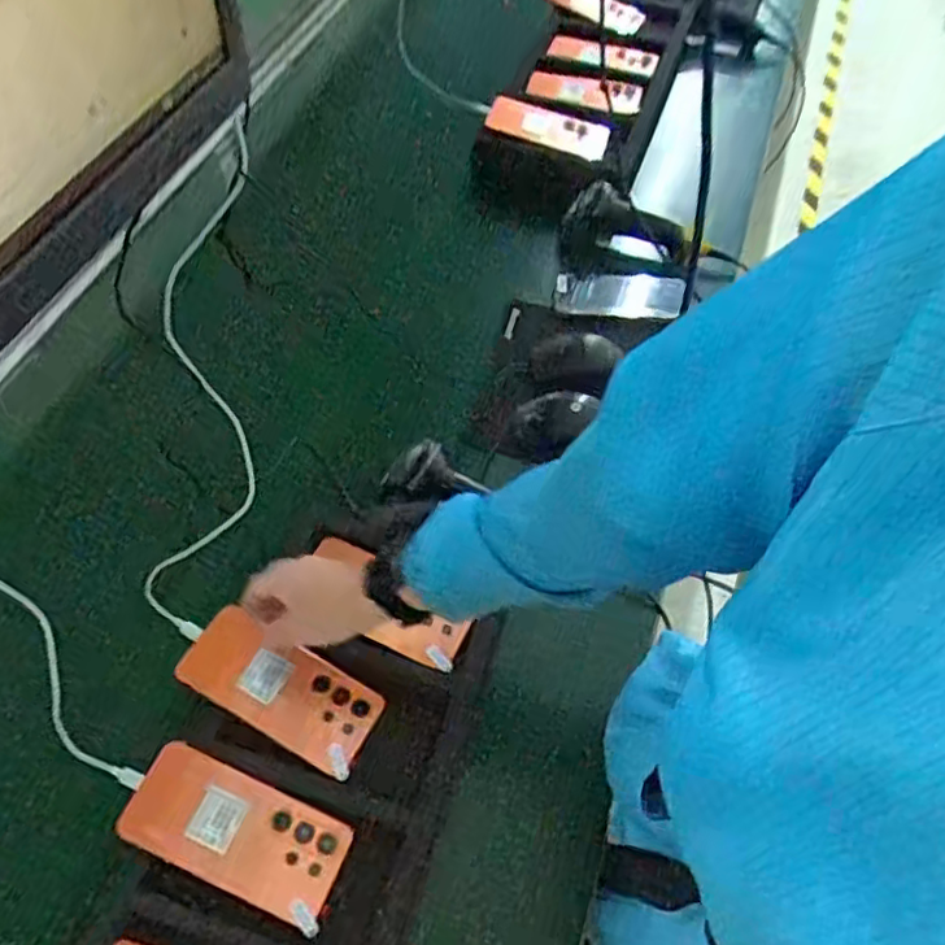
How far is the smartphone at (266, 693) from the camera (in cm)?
66.8
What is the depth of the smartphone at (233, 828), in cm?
60.7
